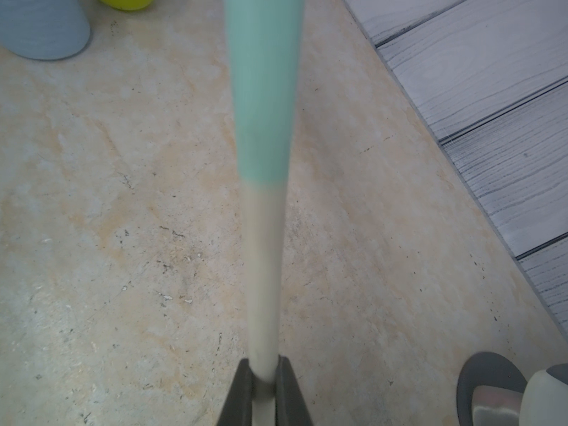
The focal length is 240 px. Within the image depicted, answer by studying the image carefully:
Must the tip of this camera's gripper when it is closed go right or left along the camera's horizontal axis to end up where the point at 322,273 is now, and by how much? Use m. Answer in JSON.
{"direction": "right", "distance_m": 0.055}

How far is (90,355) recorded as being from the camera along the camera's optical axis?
7.80 inches

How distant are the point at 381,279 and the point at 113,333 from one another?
316mm

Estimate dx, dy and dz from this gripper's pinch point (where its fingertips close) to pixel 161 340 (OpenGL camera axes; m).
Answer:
(-0.114, -0.062, -0.129)

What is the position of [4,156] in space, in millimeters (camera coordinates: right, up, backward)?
(-287, 55, -226)

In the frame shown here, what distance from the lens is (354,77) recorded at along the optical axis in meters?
0.447

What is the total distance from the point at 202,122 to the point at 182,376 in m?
0.277

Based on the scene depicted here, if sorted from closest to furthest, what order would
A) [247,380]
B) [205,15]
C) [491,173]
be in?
1. [247,380]
2. [205,15]
3. [491,173]

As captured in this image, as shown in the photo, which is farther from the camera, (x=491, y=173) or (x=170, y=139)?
(x=491, y=173)

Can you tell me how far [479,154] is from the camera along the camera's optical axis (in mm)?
442

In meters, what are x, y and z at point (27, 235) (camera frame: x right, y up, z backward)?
(-0.249, -0.020, -0.210)

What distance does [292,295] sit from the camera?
0.916 feet

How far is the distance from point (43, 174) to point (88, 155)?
0.046m

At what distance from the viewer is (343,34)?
1.563 ft

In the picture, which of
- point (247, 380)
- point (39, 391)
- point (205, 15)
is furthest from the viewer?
point (205, 15)

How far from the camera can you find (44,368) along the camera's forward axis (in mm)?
184

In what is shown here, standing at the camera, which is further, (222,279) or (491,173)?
(491,173)

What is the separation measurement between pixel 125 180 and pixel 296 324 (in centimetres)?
24.8

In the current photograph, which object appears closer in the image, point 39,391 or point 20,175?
point 39,391

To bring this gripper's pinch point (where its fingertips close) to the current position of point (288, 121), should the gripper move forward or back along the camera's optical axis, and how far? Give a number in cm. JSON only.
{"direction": "back", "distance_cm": 4.4}

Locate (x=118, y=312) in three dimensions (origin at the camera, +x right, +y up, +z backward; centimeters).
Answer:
(-16.2, -9.0, -21.6)

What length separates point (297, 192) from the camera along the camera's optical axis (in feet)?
1.079

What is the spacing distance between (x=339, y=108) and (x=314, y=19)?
185 mm

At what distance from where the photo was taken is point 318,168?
354 millimetres

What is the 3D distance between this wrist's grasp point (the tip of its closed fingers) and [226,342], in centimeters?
17.2

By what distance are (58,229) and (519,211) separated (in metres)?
0.643

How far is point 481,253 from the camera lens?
1.332 feet
